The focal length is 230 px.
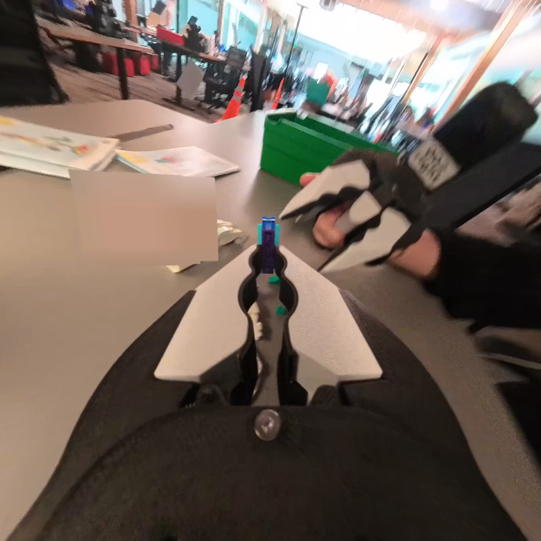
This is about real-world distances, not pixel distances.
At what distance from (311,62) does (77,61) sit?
437.1 cm

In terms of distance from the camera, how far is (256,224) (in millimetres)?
330

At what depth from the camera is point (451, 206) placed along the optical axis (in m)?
0.815

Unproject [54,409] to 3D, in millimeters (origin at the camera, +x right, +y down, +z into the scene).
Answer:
(-125, 80, 131)

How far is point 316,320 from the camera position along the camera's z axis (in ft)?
0.267

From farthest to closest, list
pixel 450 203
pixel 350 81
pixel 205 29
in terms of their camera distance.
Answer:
pixel 205 29 → pixel 350 81 → pixel 450 203

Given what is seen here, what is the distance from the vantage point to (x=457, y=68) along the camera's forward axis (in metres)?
4.500

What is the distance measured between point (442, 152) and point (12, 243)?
38.5 cm

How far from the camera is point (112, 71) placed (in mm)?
4187

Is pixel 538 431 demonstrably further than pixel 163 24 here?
No

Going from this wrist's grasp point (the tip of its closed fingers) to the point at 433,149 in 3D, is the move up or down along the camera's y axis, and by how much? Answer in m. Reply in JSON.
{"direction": "up", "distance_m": 0.091}

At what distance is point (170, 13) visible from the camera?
4333 mm

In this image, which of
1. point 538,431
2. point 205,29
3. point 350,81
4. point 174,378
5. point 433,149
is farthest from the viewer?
point 205,29

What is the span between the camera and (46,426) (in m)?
0.125

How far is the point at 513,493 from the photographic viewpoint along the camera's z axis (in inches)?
6.35

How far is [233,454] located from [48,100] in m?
2.439

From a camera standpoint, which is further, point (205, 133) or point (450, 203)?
point (450, 203)

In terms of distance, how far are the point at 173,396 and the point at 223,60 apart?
16.984 feet

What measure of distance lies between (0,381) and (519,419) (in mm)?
429

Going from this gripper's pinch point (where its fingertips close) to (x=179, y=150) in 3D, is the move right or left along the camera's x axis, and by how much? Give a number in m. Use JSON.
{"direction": "left", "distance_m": 0.178}

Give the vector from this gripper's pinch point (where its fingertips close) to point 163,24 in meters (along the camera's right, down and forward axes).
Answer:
(-2.000, -4.595, 4.104)

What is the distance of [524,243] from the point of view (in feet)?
0.947

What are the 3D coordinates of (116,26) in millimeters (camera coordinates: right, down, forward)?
(-1640, -2602, 2422)

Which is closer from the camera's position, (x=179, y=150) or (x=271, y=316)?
(x=271, y=316)

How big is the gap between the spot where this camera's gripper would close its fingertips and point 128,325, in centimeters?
12.7

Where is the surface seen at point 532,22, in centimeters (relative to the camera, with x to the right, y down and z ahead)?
(426.3, -403.4, 369.5)

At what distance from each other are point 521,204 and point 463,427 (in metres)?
4.969
